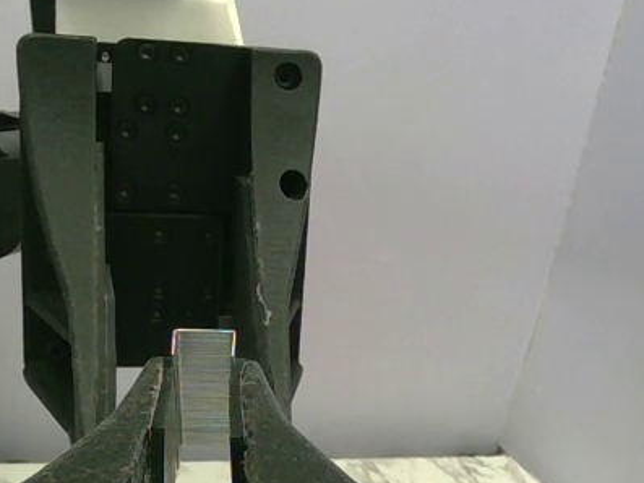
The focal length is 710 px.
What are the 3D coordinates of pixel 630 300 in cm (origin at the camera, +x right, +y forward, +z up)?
(34.6, 84.1, -6.9)

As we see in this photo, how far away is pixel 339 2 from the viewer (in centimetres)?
76.0

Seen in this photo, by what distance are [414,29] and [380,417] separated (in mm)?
486

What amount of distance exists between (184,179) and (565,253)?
0.81 m

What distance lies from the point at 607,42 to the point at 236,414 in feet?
2.94

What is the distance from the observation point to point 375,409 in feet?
3.06

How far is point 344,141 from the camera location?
2.650ft

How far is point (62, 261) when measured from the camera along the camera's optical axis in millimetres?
168

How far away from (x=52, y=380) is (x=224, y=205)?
0.07 m

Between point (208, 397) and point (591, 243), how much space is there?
2.793 ft

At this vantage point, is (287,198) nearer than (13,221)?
Yes

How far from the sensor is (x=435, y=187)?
0.87 metres

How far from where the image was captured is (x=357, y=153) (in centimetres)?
81.8

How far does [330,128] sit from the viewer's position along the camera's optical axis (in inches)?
31.37

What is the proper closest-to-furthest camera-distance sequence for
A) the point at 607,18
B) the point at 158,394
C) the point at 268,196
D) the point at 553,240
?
the point at 158,394 → the point at 268,196 → the point at 607,18 → the point at 553,240

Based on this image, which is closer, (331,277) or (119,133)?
(119,133)

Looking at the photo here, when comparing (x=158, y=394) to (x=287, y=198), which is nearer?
(x=158, y=394)

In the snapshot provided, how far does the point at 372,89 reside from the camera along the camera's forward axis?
0.80m

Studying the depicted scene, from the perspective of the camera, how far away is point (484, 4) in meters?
0.82

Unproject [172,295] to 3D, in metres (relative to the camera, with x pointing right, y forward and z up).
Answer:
(-0.047, 0.217, -0.017)

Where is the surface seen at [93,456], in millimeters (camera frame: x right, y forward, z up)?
(-30, 87, -28)

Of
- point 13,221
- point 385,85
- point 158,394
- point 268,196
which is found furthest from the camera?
point 385,85

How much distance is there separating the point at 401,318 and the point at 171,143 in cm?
72.4
